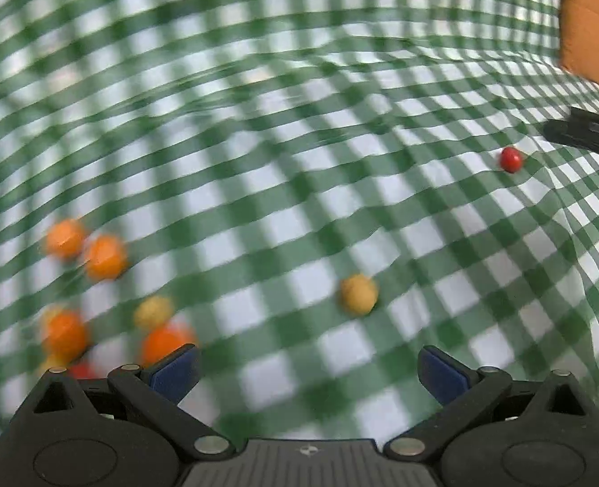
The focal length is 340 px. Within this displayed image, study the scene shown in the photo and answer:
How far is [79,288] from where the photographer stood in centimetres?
25.7

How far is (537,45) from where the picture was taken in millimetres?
513

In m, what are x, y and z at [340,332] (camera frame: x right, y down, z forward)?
(0.030, 0.065, 0.237)

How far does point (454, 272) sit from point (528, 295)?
7.7cm

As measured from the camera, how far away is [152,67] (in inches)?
14.59

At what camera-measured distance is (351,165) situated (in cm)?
32.1

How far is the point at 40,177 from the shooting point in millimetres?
327

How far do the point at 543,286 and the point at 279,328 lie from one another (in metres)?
0.243

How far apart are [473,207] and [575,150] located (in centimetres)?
27.8

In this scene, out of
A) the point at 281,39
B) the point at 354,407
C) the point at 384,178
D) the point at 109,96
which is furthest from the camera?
the point at 281,39

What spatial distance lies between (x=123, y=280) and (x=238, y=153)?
17.1cm

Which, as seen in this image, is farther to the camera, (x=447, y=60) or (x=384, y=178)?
(x=447, y=60)

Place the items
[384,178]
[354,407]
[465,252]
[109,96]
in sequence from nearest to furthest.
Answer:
[354,407]
[465,252]
[384,178]
[109,96]

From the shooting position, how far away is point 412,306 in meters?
0.239

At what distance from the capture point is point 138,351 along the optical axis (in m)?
0.228

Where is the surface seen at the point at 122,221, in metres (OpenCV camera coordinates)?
(-0.170, -0.023, 0.289)

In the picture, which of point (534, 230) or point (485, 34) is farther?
point (485, 34)

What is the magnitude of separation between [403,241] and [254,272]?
0.427 feet

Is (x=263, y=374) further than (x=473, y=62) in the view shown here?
No

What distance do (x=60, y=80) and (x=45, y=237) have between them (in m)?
0.218

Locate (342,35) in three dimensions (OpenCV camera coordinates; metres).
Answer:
(0.062, -0.315, 0.428)

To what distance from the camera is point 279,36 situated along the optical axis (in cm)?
41.1

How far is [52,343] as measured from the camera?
0.207 metres
